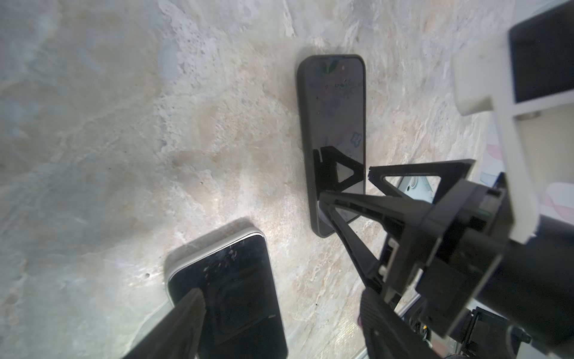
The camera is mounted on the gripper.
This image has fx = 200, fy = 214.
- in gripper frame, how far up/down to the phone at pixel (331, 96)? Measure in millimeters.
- The gripper's vertical error to the phone at pixel (331, 96), expressed in its own frame, is 73 mm up.
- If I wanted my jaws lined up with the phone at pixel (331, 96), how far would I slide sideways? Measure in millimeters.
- Just about 46 mm to the right.
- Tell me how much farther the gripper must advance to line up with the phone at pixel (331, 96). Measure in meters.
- Roughly 0.125 m ahead of the tips.
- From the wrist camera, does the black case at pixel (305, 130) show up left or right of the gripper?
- The black case at pixel (305, 130)? right.
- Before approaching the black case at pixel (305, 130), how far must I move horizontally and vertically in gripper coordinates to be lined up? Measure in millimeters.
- Shift 23 mm to the right and 50 mm up.
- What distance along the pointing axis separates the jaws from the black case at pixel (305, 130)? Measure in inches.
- About 4.2 in.
